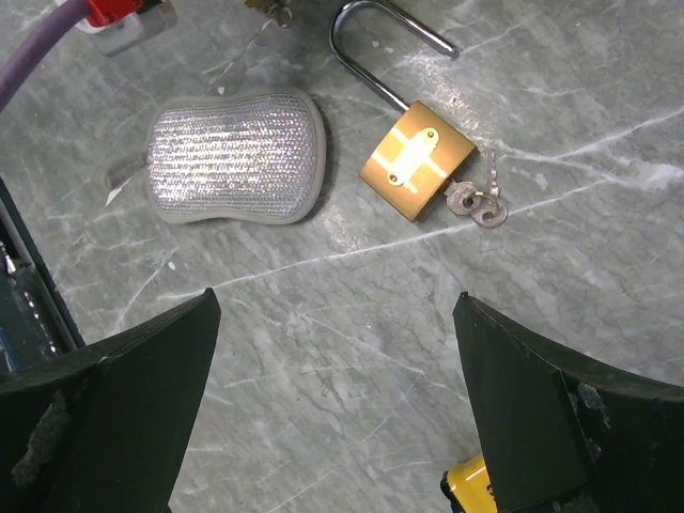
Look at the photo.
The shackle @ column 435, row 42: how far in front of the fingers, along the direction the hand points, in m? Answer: approx. 0.173 m
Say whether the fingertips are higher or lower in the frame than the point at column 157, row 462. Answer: higher
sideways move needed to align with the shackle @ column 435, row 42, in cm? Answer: 5.4 cm right
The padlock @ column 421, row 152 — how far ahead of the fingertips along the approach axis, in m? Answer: approx. 0.118 m
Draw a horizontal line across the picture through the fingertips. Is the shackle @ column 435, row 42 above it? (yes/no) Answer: yes
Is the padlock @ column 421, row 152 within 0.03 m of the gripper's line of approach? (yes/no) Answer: no
